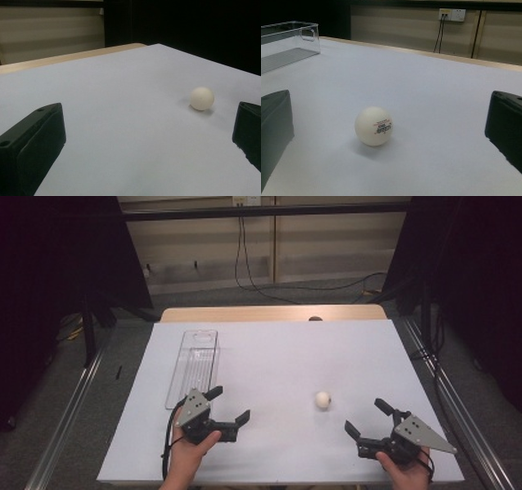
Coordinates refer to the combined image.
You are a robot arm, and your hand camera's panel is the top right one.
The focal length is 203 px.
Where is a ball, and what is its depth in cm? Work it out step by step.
Location: (374, 126)
Endpoints: (373, 106), (373, 146)
Apparent size = 146 − 106 = 40 px
Physical size ≈ 3.9 cm
Depth = focal length × physical size / apparent size = 203 × 3.9 / 40 = 19.8 cm
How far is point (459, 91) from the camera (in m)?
0.320
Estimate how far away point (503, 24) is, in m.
1.300
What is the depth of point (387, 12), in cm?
168.2
